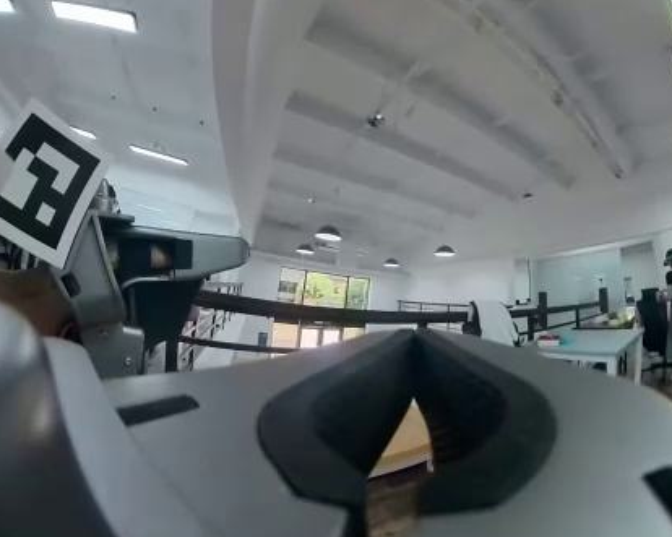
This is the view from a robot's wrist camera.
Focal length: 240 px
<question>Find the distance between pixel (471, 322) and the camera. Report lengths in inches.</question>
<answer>57.8</answer>
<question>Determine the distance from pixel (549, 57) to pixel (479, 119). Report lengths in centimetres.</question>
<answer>134.2</answer>
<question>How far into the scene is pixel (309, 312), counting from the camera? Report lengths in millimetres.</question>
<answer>1357</answer>
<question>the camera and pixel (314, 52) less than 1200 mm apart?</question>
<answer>No</answer>
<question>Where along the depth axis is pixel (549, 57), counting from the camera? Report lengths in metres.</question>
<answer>1.158</answer>
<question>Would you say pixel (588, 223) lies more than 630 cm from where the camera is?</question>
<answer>No</answer>
